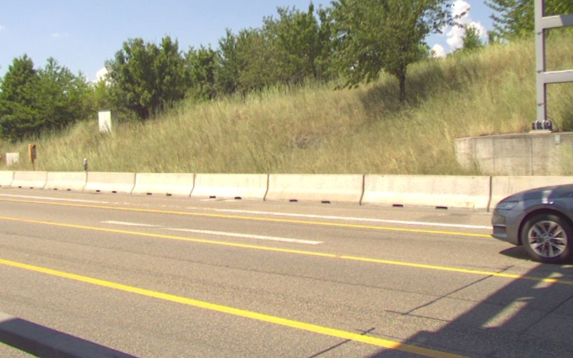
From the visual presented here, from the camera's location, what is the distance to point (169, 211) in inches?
701

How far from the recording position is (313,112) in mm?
26081

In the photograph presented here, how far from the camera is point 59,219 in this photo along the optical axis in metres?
15.8

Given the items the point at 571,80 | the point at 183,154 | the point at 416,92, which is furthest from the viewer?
the point at 183,154

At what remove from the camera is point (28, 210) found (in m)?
18.7

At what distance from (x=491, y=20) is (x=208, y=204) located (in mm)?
16347

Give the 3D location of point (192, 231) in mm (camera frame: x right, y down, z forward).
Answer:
(-1987, 1067, 12747)

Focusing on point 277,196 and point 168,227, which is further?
point 277,196

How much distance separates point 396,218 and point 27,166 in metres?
28.0

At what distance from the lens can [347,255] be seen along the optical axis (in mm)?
9446

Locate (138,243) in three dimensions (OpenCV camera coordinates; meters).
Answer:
(-2.66, 1.13, 10.87)

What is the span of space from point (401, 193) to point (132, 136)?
18947 millimetres

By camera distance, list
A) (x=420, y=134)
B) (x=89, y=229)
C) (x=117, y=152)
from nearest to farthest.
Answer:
(x=89, y=229), (x=420, y=134), (x=117, y=152)

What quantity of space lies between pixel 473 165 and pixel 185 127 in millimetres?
16402

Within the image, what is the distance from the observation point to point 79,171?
3182cm

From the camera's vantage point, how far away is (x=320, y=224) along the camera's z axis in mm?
13795

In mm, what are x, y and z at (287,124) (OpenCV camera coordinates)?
(15, -2286, 26454)

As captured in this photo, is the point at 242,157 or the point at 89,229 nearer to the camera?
the point at 89,229

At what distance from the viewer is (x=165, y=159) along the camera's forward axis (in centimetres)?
2823

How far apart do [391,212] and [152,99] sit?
21.5 meters

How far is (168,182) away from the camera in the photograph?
2267 centimetres

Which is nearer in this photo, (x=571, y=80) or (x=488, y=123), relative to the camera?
(x=571, y=80)

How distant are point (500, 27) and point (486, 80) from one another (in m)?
7.44
